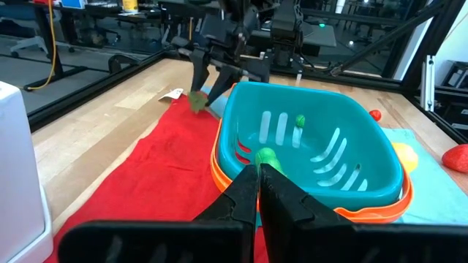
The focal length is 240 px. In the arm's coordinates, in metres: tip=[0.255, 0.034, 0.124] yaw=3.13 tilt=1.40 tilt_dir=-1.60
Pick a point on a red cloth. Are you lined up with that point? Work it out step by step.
Red cloth: at (159, 187)
Going straight down, the gripper lands: below the image
Error right in the image ≈ -0.084 m
Error up in the image ≈ 0.120 m
Image right, in the arm's axes = (cos(yaw), sin(yaw)) = (cos(3.13), sin(3.13)) = (-1.000, 0.012)
Image up, in the arm's axes = (-sin(yaw), cos(yaw)) = (-0.012, -1.000)
Move = error right * image right + error up * image up = -0.084 * (-1.000, 0.012) + 0.120 * (-0.012, -1.000) = (0.083, -0.121) m
Goal = tip + move = (0.255, 0.034) + (0.083, -0.121) = (0.338, -0.087) m
Distance to move = sqrt(0.083^2 + (-0.121)^2) = 0.147 m
Lined up (within 0.02 m)? 0.147 >= 0.02, so no
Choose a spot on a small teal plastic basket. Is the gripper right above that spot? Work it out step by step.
Small teal plastic basket: at (337, 155)
Going straight down, the gripper lands: below the image
Error right in the image ≈ 0.137 m
Error up in the image ≈ 0.175 m
Image right, in the arm's axes = (cos(yaw), sin(yaw)) = (cos(3.13), sin(3.13)) = (-1.000, 0.012)
Image up, in the arm's axes = (-sin(yaw), cos(yaw)) = (-0.012, -1.000)
Move = error right * image right + error up * image up = 0.137 * (-1.000, 0.012) + 0.175 * (-0.012, -1.000) = (-0.139, -0.173) m
Goal = tip + move = (0.255, 0.034) + (-0.139, -0.173) = (0.116, -0.139) m
Distance to move = sqrt((-0.139)^2 + (-0.173)^2) = 0.222 m
Lined up (within 0.02 m)? 0.222 >= 0.02, so no
